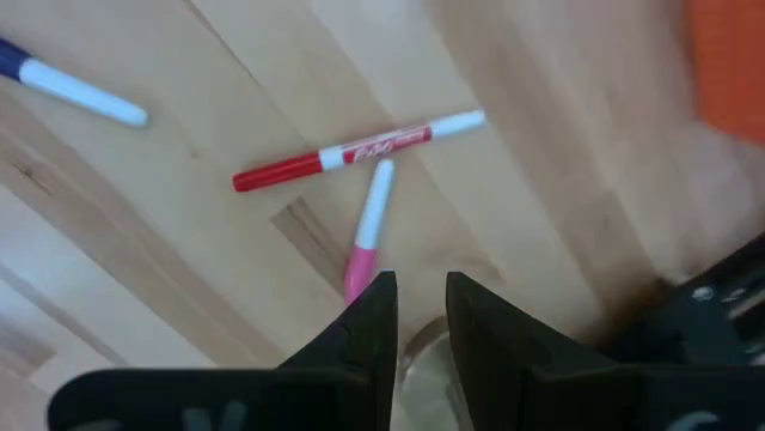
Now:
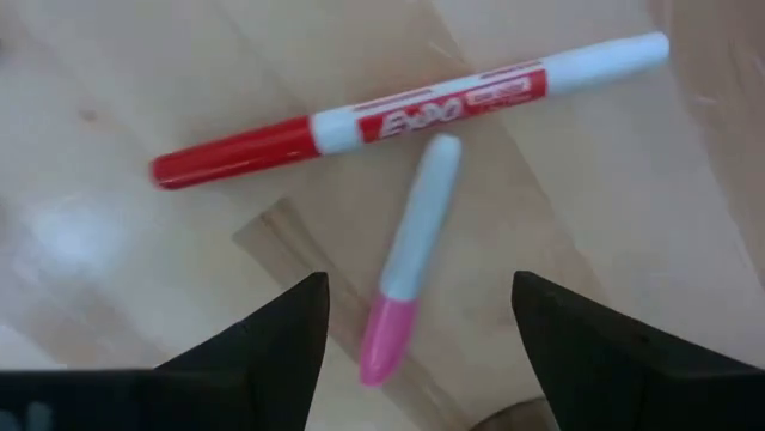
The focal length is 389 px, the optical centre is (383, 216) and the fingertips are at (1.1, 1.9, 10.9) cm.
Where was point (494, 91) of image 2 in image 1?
[407, 137]
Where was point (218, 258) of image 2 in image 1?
[261, 232]
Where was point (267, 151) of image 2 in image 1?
[296, 170]
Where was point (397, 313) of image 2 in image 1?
[365, 256]
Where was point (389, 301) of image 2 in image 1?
[360, 250]
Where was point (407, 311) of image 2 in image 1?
[370, 255]
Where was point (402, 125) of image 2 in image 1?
[364, 154]
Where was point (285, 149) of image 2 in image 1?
[306, 168]
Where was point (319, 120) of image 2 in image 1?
[323, 153]
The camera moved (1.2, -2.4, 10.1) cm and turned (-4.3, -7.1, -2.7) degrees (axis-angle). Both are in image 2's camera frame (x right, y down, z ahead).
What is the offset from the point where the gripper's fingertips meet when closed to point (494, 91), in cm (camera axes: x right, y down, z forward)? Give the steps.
Match in image 1: (407, 137)
Lens distortion: small
Corrected for the turn = (407, 137) rotated by (4.3, 7.1, 2.7) degrees = (461, 107)
Disparity in x = 461 - 494 = -33 px
Pixels from centre = 461 - 383 = 78 px
Depth = (focal length · move right - pixels from centre · move ahead) / disparity = (389 · 1.2 - 78 · 10.1) / (-33) = (466.8 - 787.8) / (-33) = -321 / (-33) = 9.7 cm
Right of the camera = (x - centre x) · depth / focal length = (494 - 383) · 9.7 / 389 = 2.8 cm
Down from the camera = (y - centre y) · depth / focal length = (91 - 216) · 9.7 / 389 = -3.1 cm
Offset = (right, down, depth) - fingertips = (2.8, -3.1, 9.7) - (1.1, 1.9, 10.9) = (1.7, -5.0, -1.2) cm
Would the fingertips close on that exact spot? no
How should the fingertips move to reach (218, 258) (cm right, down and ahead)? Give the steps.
Match in image 1: (261, 232)
Lens distortion: small
Corrected for the turn = (261, 232) rotated by (4.3, 7.1, 2.7) degrees = (312, 198)
Disparity in x = 312 - 218 = 94 px
Pixels from centre = 312 - 383 = -71 px
Depth = (focal length · move right - pixels from centre · move ahead) / disparity = (389 · 1.2 - (-71) · 10.1) / 94 = (466.8 - (-717.1)) / 94 = 1183.9 / 94 = 12.6 cm
Right of the camera = (x - centre x) · depth / focal length = (218 - 383) · 12.6 / 389 = -5.3 cm
Down from the camera = (y - centre y) · depth / focal length = (258 - 216) · 12.6 / 389 = 1.4 cm
Offset = (right, down, depth) - fingertips = (-5.3, 1.4, 12.6) - (1.1, 1.9, 10.9) = (-6.4, -0.5, 1.7) cm
Would the fingertips close on that exact spot? no
